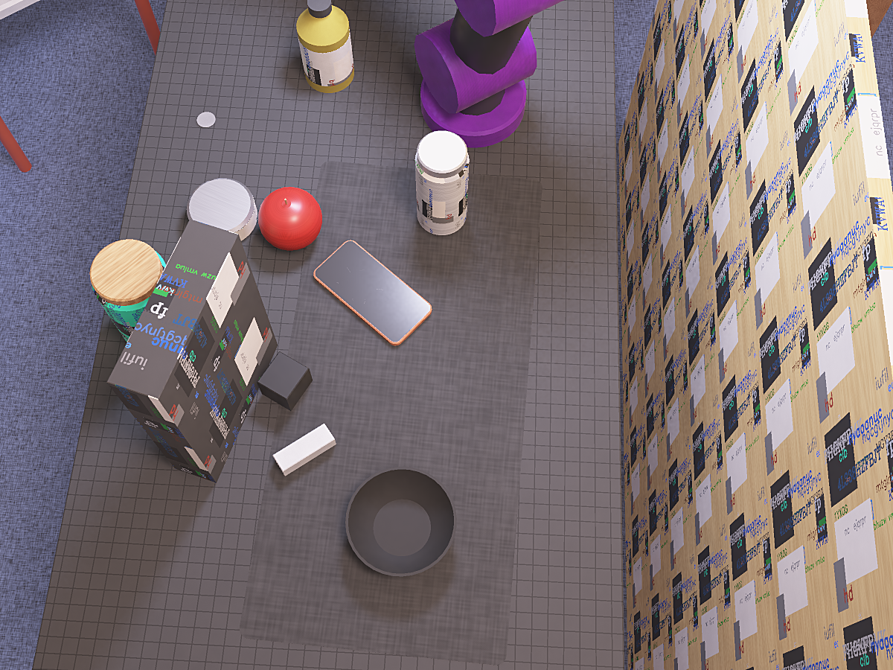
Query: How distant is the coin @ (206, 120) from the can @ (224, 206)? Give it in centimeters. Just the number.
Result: 16
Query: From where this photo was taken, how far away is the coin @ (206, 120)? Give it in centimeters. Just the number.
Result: 142
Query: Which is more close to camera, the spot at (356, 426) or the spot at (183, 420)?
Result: spot at (183, 420)
